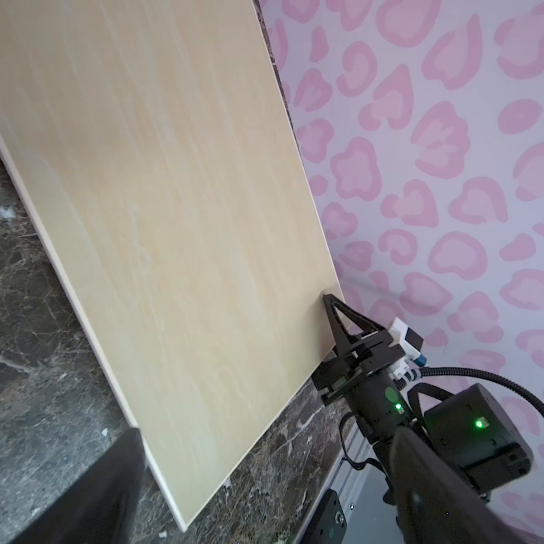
Where's the large wooden board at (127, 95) relative to you, gripper frame, all three ways?
left 4.4 inches, then up 3.8 inches, then forward 8.4 inches
